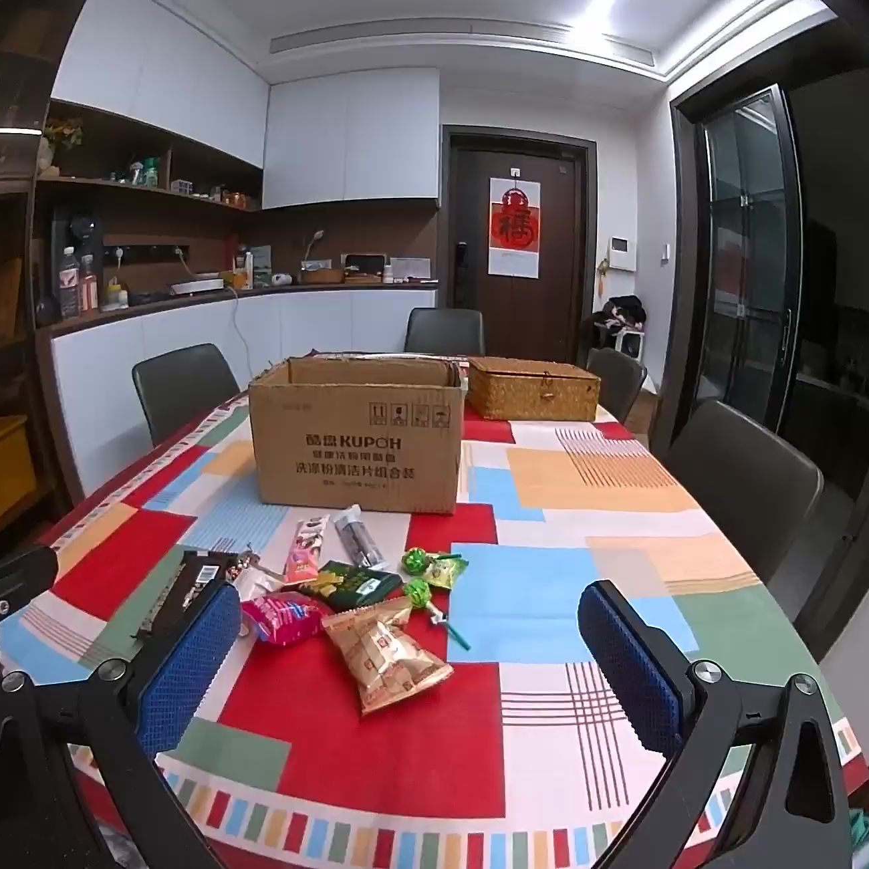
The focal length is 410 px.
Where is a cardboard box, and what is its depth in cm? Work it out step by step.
Position in the image: (368, 432)
Edges: (252, 430), (460, 437)
Apparent size = sqrt((460 - 252)^2 + (437 - 430)^2) = 208 px
Actual size: about 22.9 cm
Depth = focal length * actual size / apparent size = 410 * 22.9 / 208 = 45.1 cm
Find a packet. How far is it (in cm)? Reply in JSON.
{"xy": [390, 668], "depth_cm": 24.8}
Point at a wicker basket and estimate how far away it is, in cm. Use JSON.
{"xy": [505, 388], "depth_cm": 76.2}
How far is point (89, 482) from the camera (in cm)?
96.0
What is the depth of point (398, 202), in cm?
200.4
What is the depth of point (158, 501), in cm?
47.3
